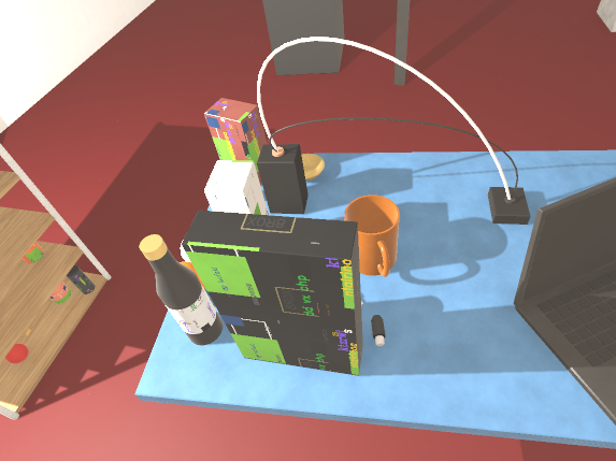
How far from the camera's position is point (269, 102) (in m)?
2.489

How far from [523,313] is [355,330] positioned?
0.306 meters

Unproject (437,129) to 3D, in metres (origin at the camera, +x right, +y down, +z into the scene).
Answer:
(0.659, -0.516, 2.130)

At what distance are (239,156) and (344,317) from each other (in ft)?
1.657

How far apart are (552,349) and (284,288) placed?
0.422 metres

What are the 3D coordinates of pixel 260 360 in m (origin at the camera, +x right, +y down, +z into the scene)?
(-0.075, 0.206, 0.656)

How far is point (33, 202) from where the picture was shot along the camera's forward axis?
2130mm

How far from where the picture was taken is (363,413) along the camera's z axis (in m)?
0.586

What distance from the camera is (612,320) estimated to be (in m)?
0.618

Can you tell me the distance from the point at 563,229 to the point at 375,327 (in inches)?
11.78

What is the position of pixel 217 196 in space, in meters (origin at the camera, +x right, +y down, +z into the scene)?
(-0.139, -0.053, 0.643)

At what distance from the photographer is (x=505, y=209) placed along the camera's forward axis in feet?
2.523

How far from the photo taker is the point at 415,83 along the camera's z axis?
2437mm

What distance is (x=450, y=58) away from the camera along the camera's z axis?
2572 mm

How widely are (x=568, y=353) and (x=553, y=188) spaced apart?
361 millimetres

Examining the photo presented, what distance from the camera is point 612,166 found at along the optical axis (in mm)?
843

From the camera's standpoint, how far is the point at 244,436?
125.9 cm
